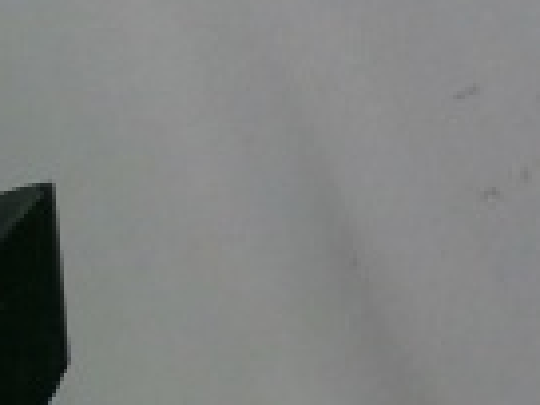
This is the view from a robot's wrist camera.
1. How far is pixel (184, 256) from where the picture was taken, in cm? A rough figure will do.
Roughly 23 centimetres from the viewpoint.
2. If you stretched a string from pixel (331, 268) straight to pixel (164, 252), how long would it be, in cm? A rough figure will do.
Looks like 4 centimetres.
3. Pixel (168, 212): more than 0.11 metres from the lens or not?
yes
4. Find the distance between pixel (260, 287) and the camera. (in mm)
That's 225 millimetres.
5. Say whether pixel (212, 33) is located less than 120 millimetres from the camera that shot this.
no
